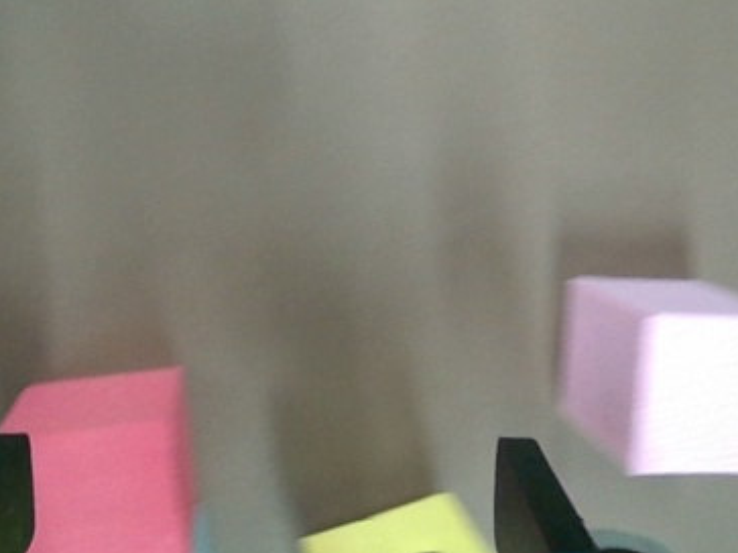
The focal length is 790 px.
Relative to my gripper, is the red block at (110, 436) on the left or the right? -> left
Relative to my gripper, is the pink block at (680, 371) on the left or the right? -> right
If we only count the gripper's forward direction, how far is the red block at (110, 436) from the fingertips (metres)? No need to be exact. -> 0.09
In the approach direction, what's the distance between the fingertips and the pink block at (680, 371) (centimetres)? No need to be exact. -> 12
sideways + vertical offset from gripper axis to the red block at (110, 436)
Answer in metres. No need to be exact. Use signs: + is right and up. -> -0.06, -0.03
